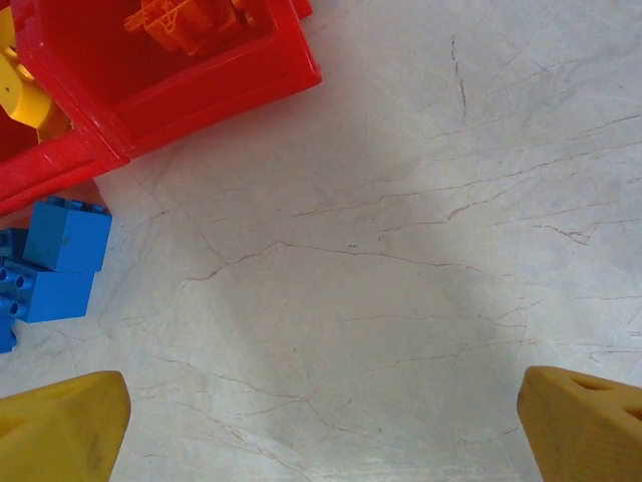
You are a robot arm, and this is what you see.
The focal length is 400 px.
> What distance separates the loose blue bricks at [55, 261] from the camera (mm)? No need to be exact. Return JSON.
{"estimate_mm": 235}
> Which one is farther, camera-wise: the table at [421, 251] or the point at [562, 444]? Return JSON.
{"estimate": "table at [421, 251]"}
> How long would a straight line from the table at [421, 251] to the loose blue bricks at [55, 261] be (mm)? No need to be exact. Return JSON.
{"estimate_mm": 213}
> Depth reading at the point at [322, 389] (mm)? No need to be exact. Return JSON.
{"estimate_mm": 206}
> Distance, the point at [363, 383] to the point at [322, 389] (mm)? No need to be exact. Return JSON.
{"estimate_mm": 23}
